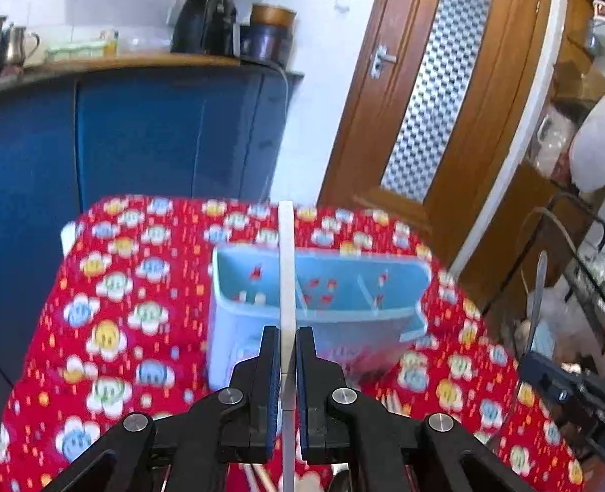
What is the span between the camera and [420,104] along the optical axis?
133.0cm

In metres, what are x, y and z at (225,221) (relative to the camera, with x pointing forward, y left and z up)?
(0.451, 0.115, 0.037)

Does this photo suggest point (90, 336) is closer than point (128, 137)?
Yes

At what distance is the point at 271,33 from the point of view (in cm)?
118.7

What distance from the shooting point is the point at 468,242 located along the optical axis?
1529mm

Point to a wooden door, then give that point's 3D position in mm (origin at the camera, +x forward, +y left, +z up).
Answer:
(437, 78), at (1239, -663, 817)

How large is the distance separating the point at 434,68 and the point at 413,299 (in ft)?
4.63

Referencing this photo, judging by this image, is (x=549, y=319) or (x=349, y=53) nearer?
(x=549, y=319)

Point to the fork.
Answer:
(537, 293)

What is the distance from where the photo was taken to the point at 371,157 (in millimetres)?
1532

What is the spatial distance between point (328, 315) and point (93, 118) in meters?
0.66

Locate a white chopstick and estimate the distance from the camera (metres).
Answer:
[286, 263], 0.121 metres

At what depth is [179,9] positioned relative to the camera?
40.84 inches

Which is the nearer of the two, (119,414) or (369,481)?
(369,481)

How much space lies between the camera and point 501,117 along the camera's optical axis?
120.0 cm

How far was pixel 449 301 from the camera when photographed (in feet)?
1.39

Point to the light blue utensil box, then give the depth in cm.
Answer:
(337, 293), 27.4 cm

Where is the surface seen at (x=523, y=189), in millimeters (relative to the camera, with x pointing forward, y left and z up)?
(1109, -997, 260)

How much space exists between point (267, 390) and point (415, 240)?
21.13 inches

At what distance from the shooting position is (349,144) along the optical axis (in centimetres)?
153.2

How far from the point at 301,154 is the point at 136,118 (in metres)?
1.11
